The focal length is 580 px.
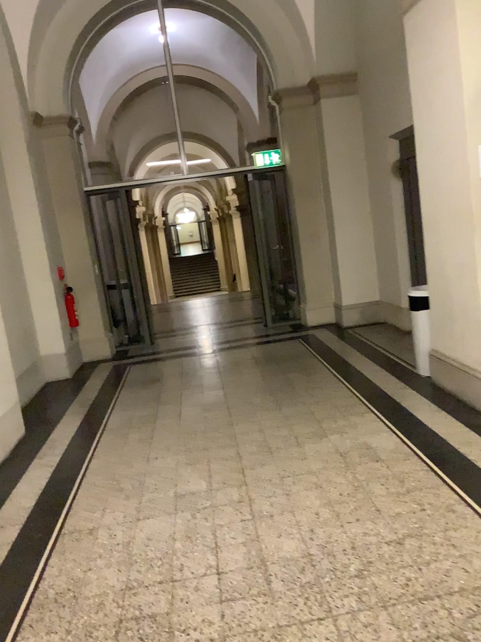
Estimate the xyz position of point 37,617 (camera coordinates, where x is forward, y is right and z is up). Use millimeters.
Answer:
(2388, -824, -1201)

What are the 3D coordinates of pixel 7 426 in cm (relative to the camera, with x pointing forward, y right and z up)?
(443, -177, -80)

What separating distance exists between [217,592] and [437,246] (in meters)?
2.90

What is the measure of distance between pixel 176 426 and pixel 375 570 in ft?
7.55

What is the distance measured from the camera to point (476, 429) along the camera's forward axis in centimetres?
359

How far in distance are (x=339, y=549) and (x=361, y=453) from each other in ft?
3.28

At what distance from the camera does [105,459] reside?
3938 mm

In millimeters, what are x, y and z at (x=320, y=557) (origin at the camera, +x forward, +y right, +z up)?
(2518, 345, -1015)

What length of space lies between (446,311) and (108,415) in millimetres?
2814

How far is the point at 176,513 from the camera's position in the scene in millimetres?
3062

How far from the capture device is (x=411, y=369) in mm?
4946

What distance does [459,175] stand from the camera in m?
3.74

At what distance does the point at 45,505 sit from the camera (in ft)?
11.1

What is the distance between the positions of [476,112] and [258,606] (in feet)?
10.00

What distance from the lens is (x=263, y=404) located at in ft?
15.3

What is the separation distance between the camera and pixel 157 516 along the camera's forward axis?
10.0 ft

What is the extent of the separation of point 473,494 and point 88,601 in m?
1.83

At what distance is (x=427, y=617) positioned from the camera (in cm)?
207
